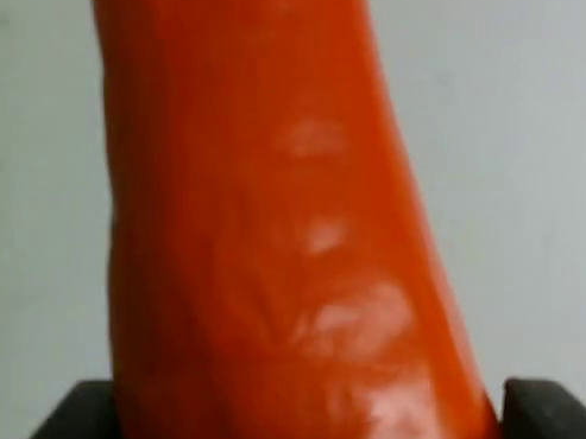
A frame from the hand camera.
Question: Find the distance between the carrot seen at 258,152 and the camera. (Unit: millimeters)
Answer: 98 millimeters or so.

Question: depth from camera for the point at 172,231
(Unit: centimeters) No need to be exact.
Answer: That's 10 centimeters.

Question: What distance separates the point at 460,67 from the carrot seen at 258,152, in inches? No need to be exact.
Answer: Around 6 inches.

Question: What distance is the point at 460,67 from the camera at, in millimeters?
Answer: About 252 millimeters.

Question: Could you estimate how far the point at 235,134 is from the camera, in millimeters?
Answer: Roughly 98 millimeters from the viewpoint.

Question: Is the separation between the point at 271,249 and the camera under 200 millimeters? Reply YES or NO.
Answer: YES.

